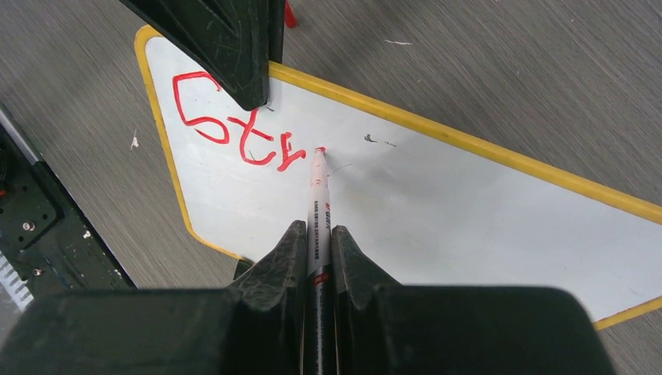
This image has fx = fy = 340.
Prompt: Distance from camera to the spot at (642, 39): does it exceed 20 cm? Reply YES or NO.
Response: YES

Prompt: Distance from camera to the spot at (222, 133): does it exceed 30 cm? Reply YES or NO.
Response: NO

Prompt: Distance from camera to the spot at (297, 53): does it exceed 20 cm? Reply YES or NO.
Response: YES

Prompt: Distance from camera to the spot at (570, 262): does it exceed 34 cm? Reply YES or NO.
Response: NO

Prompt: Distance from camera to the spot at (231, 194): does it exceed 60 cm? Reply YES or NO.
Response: NO

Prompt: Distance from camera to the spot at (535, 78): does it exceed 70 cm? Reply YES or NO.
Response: NO

